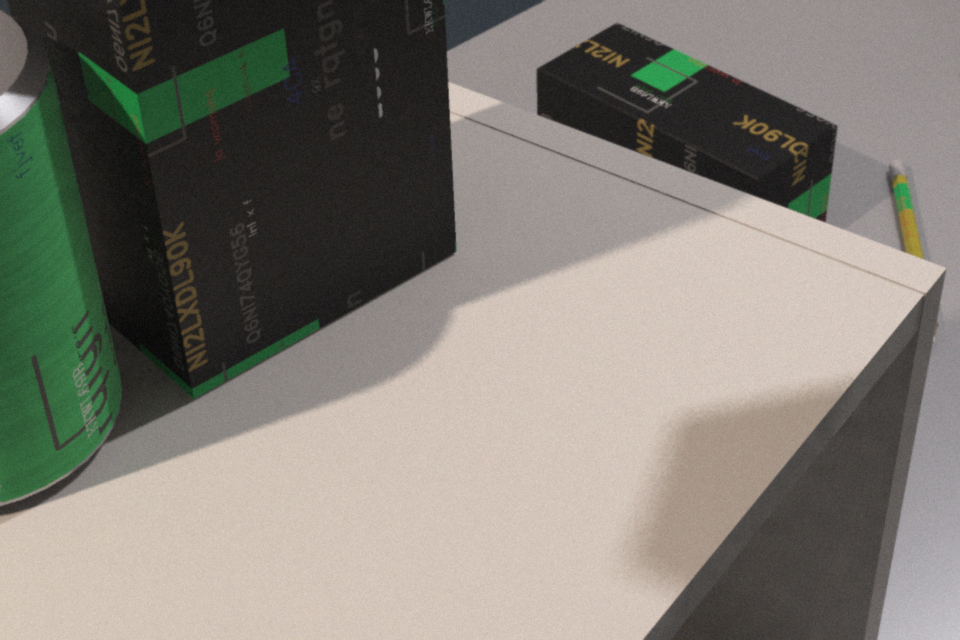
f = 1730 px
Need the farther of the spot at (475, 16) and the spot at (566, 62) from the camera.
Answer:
The spot at (475, 16)
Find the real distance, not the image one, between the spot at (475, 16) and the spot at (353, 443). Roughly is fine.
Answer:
221 centimetres
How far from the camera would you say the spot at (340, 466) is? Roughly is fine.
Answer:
44 centimetres
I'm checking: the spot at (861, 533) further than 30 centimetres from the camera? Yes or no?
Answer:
Yes
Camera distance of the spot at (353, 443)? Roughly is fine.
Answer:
45 centimetres
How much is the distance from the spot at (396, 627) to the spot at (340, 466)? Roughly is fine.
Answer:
6 centimetres
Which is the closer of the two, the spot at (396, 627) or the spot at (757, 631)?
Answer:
The spot at (396, 627)
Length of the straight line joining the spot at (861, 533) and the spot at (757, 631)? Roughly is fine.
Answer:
8 centimetres
